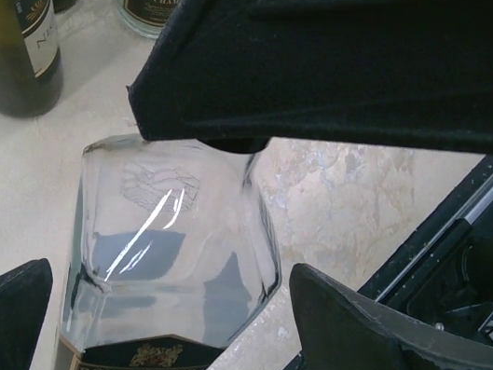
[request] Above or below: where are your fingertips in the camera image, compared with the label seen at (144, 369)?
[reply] The fingertips appear above the label seen at (144, 369) in the camera image.
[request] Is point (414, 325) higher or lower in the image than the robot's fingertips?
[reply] Point (414, 325) is lower in the image.
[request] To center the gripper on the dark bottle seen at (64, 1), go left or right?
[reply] Left, I think.
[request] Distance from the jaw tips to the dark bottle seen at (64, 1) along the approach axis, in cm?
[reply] It's 29.3 centimeters.
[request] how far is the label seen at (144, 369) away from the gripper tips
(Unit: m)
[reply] Close to 0.039 meters.
